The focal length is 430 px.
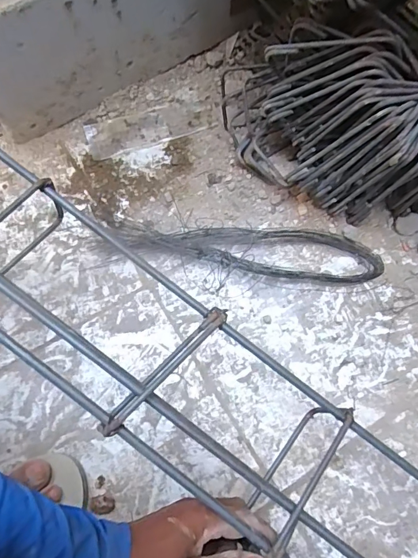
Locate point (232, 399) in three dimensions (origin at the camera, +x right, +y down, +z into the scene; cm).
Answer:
(2.9, 14.8, 53.0)

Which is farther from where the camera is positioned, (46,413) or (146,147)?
(146,147)

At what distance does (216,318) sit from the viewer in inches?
15.58

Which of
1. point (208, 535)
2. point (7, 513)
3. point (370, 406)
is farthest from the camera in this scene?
point (370, 406)

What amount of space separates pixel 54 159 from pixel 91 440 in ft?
1.345

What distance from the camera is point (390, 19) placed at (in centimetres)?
45.8

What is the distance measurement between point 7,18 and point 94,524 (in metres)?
0.524

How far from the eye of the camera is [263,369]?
0.540 meters

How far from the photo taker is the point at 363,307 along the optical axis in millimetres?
565

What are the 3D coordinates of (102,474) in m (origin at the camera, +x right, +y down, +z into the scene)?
(-0.125, 0.229, 0.504)

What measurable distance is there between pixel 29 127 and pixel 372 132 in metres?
0.480

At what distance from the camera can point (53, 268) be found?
597mm

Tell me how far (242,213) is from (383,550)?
17.31 inches

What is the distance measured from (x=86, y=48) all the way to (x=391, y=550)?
71.3 centimetres

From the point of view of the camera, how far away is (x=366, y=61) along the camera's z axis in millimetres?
463

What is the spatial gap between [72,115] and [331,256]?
0.441 metres

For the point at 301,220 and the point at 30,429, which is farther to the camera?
the point at 301,220

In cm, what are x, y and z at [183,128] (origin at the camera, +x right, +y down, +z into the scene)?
(-3.9, -23.3, 66.5)

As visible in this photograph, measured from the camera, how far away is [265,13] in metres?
0.694

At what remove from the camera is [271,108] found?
1.779 ft

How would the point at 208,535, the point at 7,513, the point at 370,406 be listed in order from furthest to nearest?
the point at 370,406 → the point at 208,535 → the point at 7,513

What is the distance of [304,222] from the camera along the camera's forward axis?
0.607 m

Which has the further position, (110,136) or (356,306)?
(110,136)
